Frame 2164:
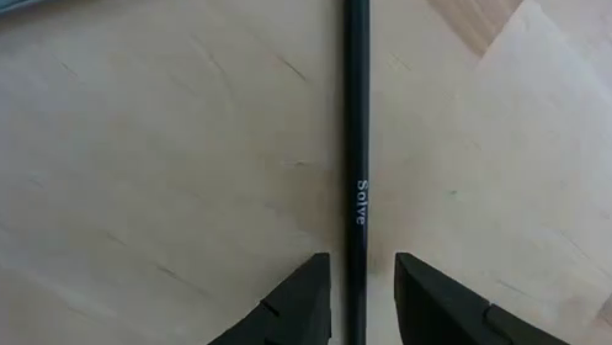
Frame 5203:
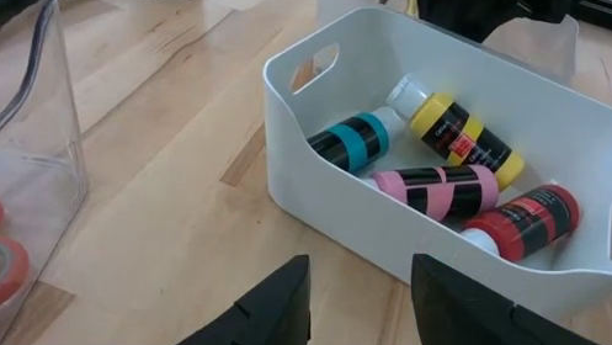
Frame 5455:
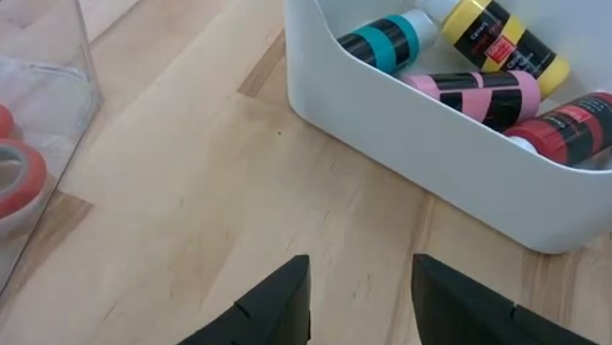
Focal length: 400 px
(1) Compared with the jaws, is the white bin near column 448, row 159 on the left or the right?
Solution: From what I can see, right.
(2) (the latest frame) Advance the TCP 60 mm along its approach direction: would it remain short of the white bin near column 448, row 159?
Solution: yes
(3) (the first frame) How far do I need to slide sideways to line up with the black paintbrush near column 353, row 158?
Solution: Approximately 3 mm left.
